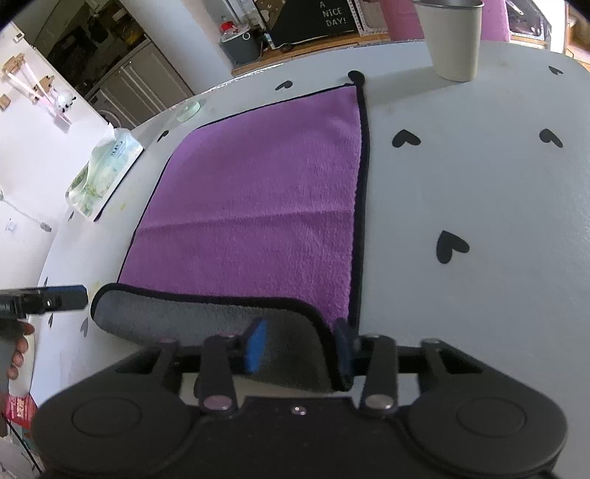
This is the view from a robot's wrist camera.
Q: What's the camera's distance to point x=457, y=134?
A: Around 203 mm
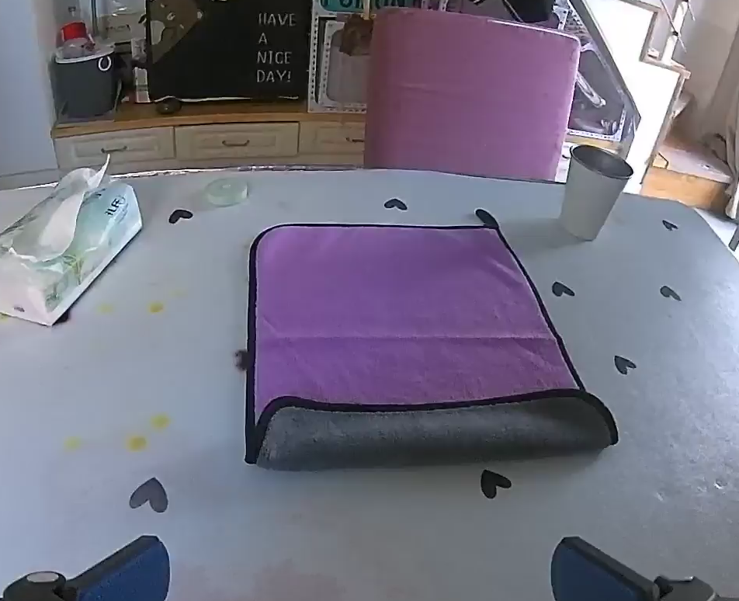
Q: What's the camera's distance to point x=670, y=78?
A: Around 2176 mm
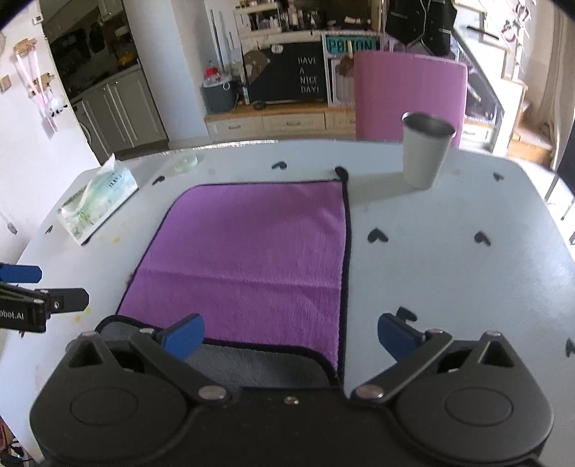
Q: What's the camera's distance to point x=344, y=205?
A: Around 367 mm
